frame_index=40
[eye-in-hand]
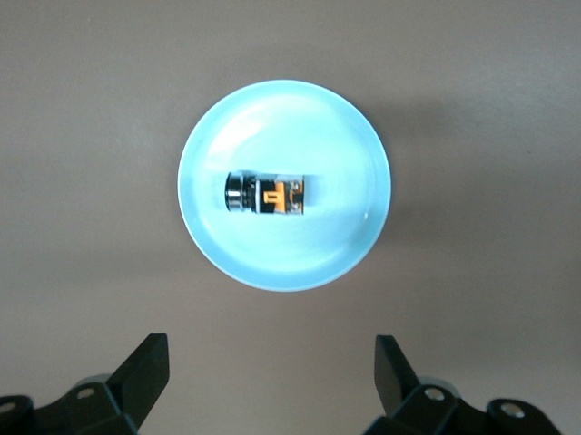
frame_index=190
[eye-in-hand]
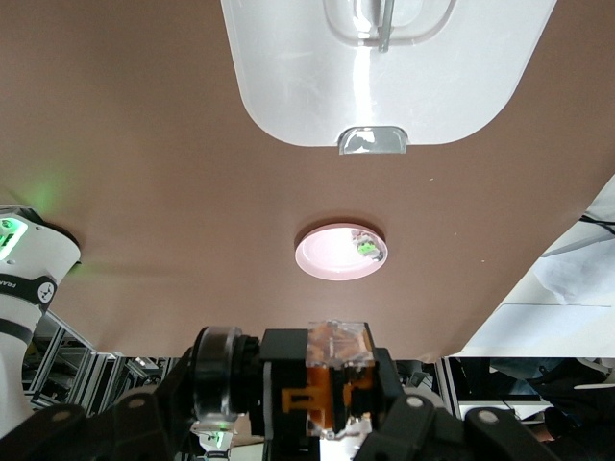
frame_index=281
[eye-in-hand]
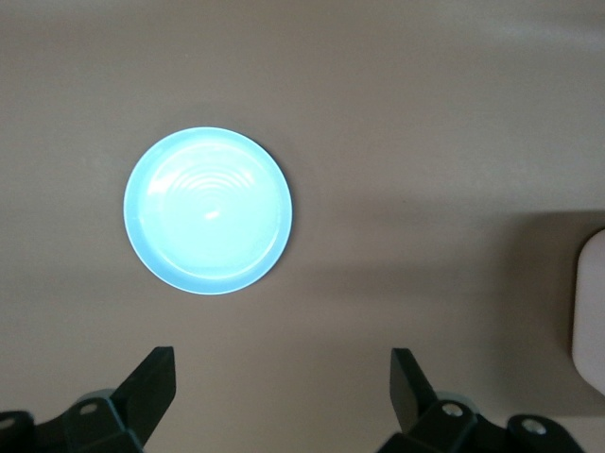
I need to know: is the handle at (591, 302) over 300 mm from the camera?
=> Yes
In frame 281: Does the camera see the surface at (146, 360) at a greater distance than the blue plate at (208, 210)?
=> No
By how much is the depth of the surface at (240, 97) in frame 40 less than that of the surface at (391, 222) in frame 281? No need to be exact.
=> 135 mm
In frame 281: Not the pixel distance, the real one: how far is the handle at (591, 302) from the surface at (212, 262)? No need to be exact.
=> 425 mm
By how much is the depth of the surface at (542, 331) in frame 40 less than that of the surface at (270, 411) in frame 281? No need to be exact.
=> 91 mm
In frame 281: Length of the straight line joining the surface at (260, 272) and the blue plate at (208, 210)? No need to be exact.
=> 92 mm
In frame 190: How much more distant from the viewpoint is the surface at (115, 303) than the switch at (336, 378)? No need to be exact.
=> 826 mm
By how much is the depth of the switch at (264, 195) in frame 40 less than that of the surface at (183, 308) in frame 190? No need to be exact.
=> 675 mm
